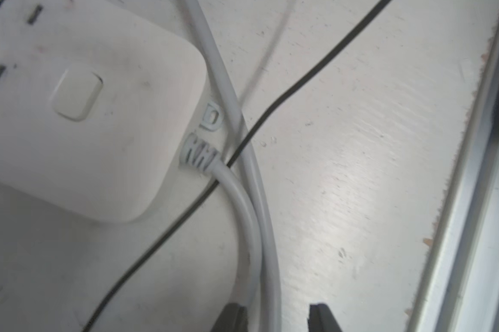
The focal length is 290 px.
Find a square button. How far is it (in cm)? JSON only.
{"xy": [77, 95], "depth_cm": 10.5}
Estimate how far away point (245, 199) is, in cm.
12.8
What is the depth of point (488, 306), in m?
0.145
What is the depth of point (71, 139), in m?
0.103
